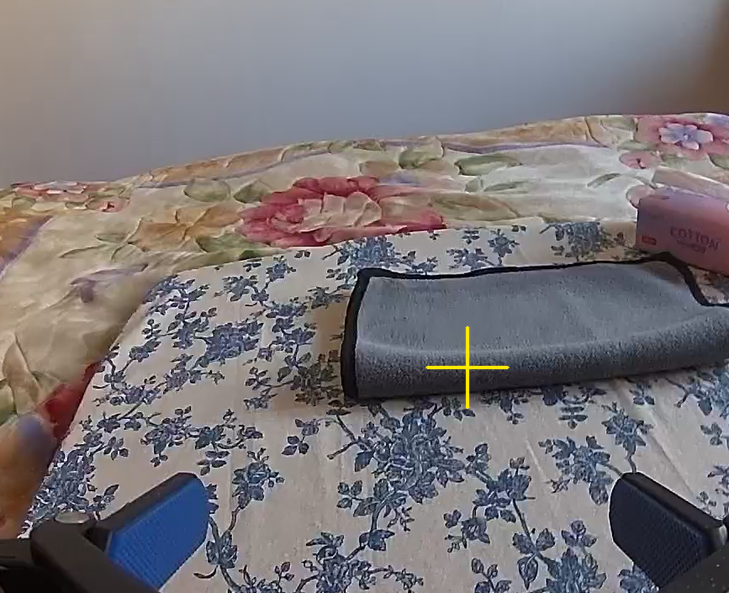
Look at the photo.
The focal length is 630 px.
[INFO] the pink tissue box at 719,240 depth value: 52.3 cm
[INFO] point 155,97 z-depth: 172.3 cm
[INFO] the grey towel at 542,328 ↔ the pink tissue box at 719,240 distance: 22.3 cm
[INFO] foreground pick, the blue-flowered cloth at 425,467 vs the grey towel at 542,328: The blue-flowered cloth
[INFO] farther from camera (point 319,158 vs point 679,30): Point 679,30
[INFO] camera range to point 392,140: 103.6 cm
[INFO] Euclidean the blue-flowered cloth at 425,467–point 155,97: 167.2 cm
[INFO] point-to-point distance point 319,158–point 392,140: 12.9 cm
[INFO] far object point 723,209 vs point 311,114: Point 311,114
